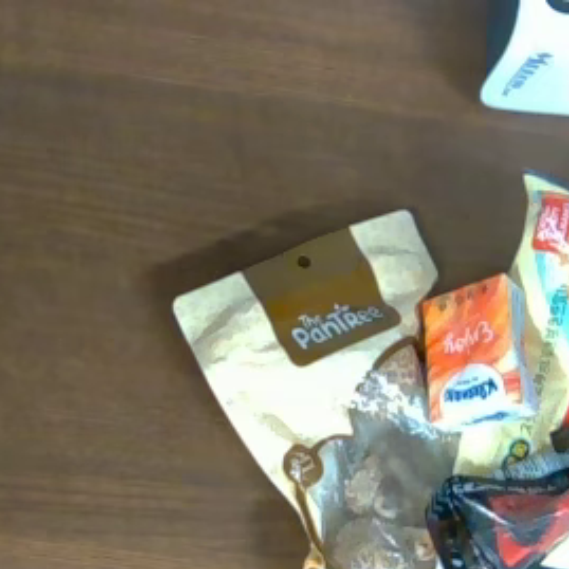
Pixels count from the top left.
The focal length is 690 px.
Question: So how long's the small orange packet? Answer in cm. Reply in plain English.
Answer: Best guess, 7.4 cm.

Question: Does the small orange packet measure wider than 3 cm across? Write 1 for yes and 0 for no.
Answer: 1

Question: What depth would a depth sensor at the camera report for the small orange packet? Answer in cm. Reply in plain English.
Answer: Depth: 35.1 cm.

